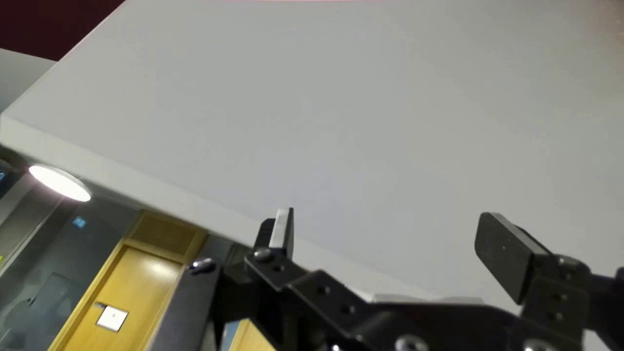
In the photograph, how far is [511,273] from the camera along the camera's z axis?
130 millimetres

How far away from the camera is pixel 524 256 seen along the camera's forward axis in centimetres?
12.2

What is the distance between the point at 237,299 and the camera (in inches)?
4.35
